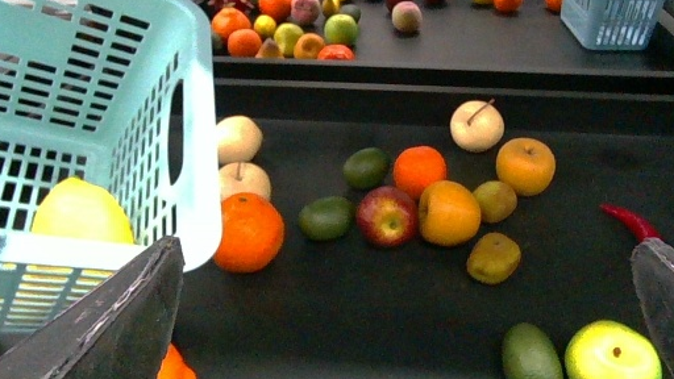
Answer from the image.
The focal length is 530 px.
Input: Determine if the end effector, advanced 43 cm along its pointing direction, would still be short of the lemon near (82, 209).
Output: no
Input: If the gripper were to line up with the lemon near (82, 209), would it shift left or right?
Output: left
